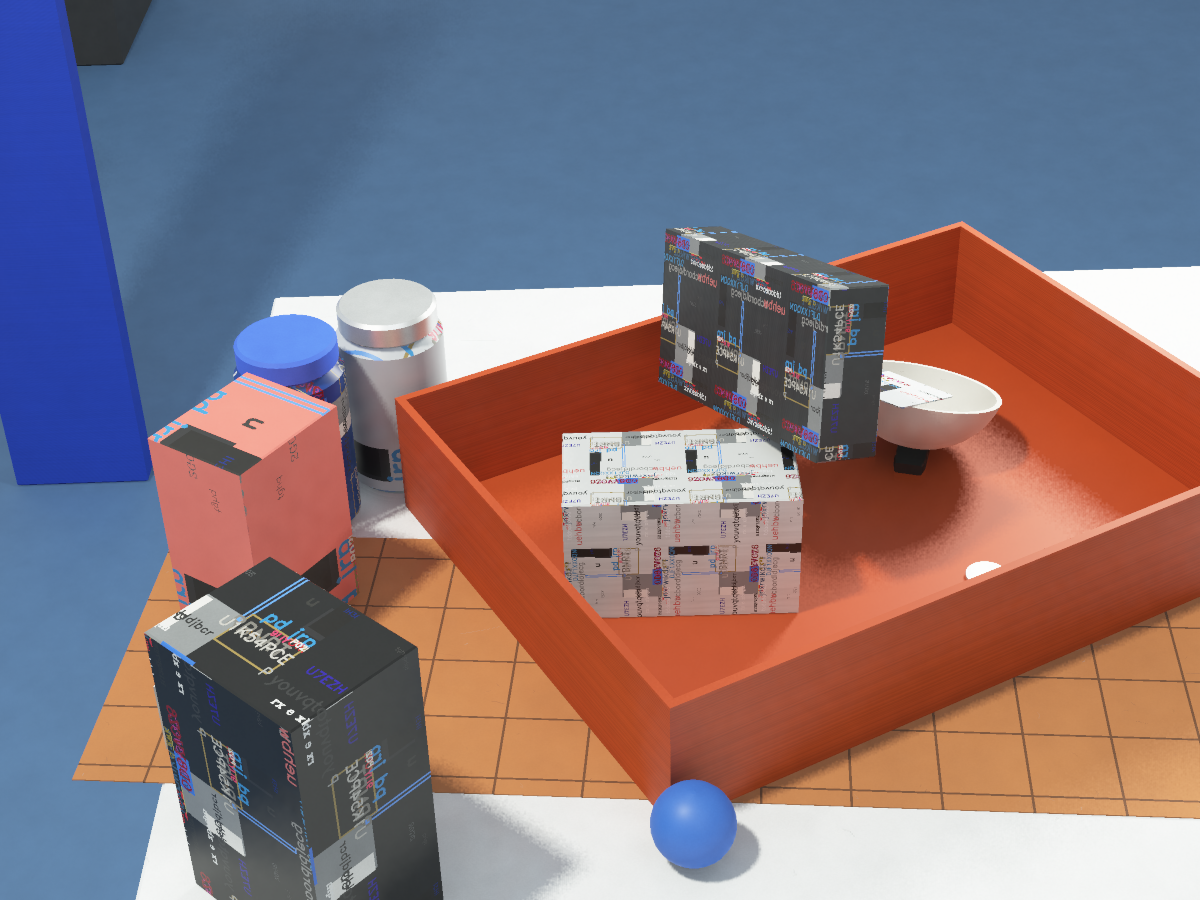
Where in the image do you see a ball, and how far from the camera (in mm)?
(693, 824), 856 mm

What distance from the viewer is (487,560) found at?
1.019 meters

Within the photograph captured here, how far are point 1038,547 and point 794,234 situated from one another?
1.925 meters

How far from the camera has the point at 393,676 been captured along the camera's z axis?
0.777 m

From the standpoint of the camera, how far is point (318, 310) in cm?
130.9

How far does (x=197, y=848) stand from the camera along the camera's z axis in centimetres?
85.9

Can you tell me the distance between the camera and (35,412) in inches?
93.73

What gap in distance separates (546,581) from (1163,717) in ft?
1.032

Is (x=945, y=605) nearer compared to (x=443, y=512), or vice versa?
(x=945, y=605)

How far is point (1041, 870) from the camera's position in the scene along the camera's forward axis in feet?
2.865

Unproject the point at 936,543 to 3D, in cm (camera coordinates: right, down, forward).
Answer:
(18.8, 5.2, 107.2)

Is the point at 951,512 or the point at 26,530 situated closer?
the point at 951,512

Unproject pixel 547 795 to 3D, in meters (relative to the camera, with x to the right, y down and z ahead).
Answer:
(-0.025, 0.166, 0.920)

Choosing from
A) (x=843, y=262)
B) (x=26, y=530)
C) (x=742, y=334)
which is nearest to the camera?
(x=742, y=334)

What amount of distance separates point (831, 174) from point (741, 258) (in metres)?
2.144

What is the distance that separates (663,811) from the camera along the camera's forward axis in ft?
2.833

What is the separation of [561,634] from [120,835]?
112.6 cm

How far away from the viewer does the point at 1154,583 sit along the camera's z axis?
1003mm
